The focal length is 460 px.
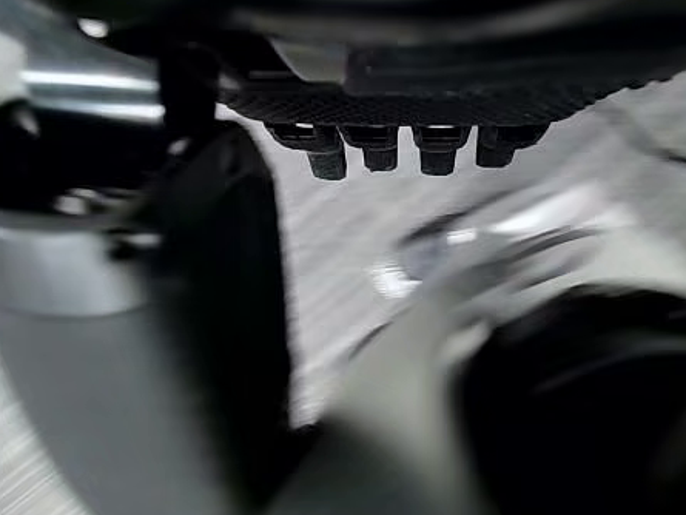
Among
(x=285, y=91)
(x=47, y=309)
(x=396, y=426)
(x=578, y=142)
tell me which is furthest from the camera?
(x=578, y=142)

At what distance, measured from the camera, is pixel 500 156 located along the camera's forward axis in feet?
0.385

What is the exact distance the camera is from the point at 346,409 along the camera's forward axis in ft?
0.305

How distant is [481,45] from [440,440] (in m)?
0.077

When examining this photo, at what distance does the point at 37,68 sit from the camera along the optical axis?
0.167 ft

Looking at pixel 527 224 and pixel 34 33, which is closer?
pixel 34 33

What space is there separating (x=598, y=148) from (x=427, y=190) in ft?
0.725

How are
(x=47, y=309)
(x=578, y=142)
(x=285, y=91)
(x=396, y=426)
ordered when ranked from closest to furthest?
1. (x=47, y=309)
2. (x=285, y=91)
3. (x=396, y=426)
4. (x=578, y=142)

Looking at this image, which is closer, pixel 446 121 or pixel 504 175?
pixel 446 121

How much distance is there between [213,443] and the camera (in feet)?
0.181

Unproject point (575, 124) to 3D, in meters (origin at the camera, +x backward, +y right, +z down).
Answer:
(-0.546, 0.289, -0.166)

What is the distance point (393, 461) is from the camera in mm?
85

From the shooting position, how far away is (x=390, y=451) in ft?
0.284

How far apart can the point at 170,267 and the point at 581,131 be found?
0.611m

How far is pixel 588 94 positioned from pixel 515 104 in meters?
0.013

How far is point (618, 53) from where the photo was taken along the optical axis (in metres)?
0.049

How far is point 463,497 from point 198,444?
0.174 feet

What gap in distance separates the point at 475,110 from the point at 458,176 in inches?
20.36

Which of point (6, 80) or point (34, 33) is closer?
point (34, 33)

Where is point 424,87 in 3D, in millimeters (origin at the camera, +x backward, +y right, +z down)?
(-58, 10, -22)

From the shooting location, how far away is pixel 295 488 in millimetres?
68

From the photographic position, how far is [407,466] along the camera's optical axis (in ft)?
0.277

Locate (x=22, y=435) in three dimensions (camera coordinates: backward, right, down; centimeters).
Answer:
(-71.5, -44.6, 25.1)
